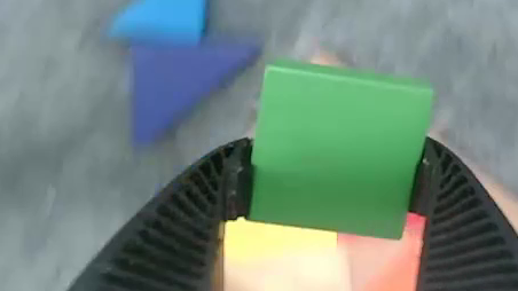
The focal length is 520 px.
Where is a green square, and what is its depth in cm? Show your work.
Location: (340, 131)
Edge pixels: (255, 138), (418, 161)
Span in the image = sqrt((418 - 255)**2 + (161 - 138)**2) = 165 px
Actual span ~ 3.7 cm
Depth = focal length * actual span / span in the image = 520 * 3.7 / 165 = 11.7 cm
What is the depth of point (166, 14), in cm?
18.8
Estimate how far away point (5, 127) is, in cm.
20.4
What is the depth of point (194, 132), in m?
0.21
